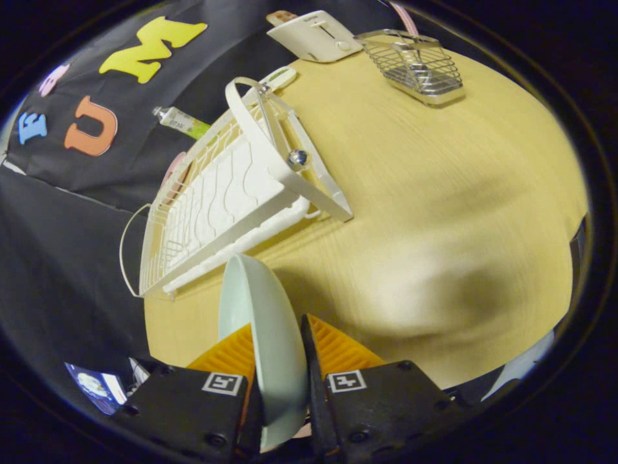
Give an estimate of the distance between the spot at [344, 150] and the wooden counter seen at [446, 212]. Reply in plain English.
Answer: distance from the spot at [344, 150] to the wooden counter seen at [446, 212] is roughly 14.7 centimeters
Give an estimate of the distance between the spot at [392, 209] and the spot at [452, 273]. Reply in plain English.
Answer: distance from the spot at [392, 209] to the spot at [452, 273] is roughly 8.7 centimeters
Give an estimate of the distance between the spot at [134, 186] and the spot at [235, 379]. Reply in plain English.
Answer: distance from the spot at [134, 186] to the spot at [235, 379] is roughly 112.4 centimeters
Give an estimate of the distance between the spot at [353, 226] and the spot at [459, 235]. Reply in plain English.
Answer: distance from the spot at [353, 226] to the spot at [459, 235] is roughly 10.4 centimeters
Answer this for the image: the spot at [235, 379] closer to the camera than the wooden counter seen at [446, 212]?
Answer: yes
Need the closer of the spot at [392, 209] and the spot at [459, 235] to the camera. Reply in plain English.
Answer: Of the spot at [392, 209] and the spot at [459, 235], the one in front from the camera's view is the spot at [459, 235].
Give the depth of the spot at [344, 150] relative to the camera. Reply in plain English.
Answer: Judging by eye, the spot at [344, 150] is 23.6 centimeters from the camera.
Please tell me the depth of the spot at [452, 273] as seen from the camera. Reply in plain English.
Answer: The spot at [452, 273] lies at roughly 13.5 centimeters from the camera.
